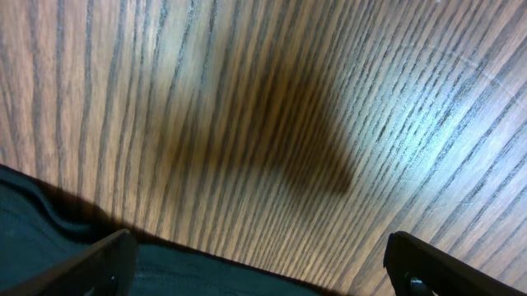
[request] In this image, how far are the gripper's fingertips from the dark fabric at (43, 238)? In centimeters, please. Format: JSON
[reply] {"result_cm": 12.1}
